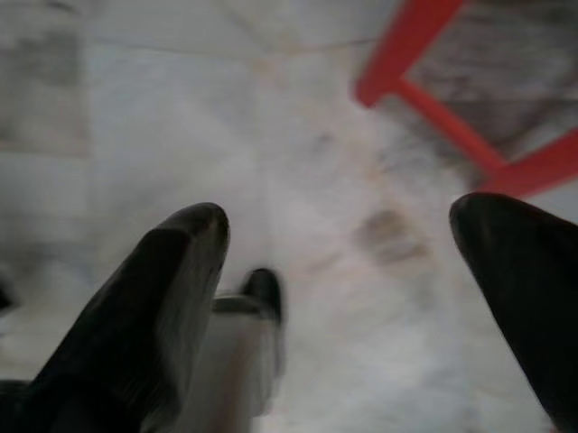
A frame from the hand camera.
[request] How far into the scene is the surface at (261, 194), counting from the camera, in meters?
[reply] 0.603 m.
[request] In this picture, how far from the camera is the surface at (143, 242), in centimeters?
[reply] 7.2 cm.
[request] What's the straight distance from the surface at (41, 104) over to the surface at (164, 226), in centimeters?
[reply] 87.8 cm.
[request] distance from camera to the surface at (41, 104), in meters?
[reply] 0.763 m.
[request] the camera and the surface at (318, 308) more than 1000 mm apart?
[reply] No.
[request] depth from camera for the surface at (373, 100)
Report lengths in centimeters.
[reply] 58.7 cm.
